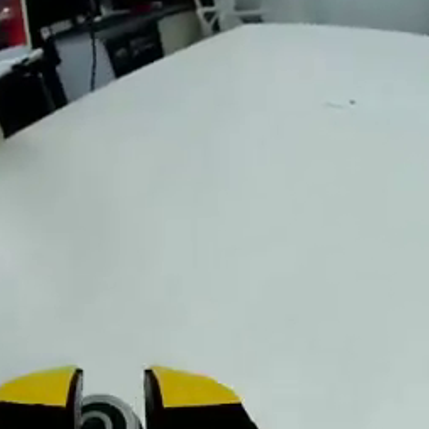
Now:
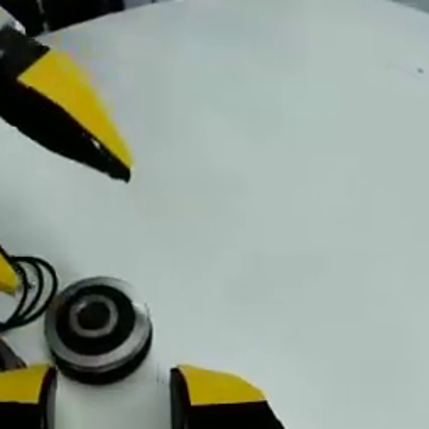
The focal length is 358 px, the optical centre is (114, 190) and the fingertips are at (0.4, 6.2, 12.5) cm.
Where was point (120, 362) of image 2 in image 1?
out of view
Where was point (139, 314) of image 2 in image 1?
[129, 421]
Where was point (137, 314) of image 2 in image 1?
[128, 421]
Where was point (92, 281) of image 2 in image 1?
[86, 401]
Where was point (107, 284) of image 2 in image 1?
[98, 401]
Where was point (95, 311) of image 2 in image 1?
[93, 425]
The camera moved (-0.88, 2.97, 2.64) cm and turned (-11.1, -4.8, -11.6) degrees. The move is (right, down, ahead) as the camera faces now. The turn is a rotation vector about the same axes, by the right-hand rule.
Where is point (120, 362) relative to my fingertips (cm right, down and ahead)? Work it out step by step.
In image 1: out of view, so can't triangulate
Estimated depth ≈ 12.1 cm
Right of the camera ≈ 0.2 cm
Down from the camera ≈ 6.3 cm
From the fingertips = (right, down, depth) - fingertips = (0.2, 6.3, 12.1) - (0.4, 6.2, 12.5) = (-0.2, 0.1, -0.4) cm
Would closing now pinch that exact spot? yes
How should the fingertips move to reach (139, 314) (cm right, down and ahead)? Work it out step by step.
In image 1: (129, 421)
Lens distortion: too large to triangulate
Estimated depth ≈ 13.1 cm
Right of the camera ≈ 0.9 cm
Down from the camera ≈ 4.7 cm
From the fingertips = (right, down, depth) - fingertips = (0.9, 4.7, 13.1) - (0.4, 6.2, 12.5) = (0.5, -1.5, 0.6) cm
Would closing now pinch that exact spot? maybe
